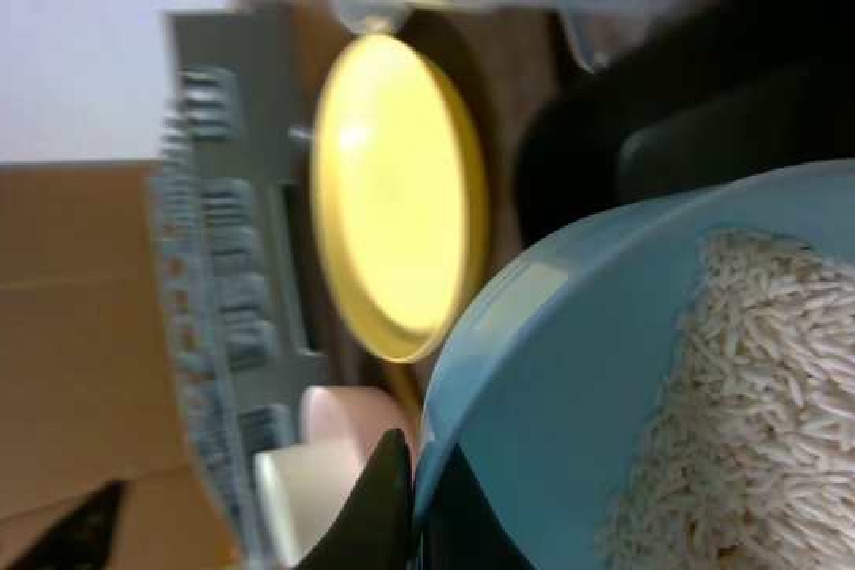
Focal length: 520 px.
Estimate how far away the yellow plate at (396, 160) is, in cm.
28.2
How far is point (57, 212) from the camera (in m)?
0.951
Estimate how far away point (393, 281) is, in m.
0.331
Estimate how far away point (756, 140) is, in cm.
13.9
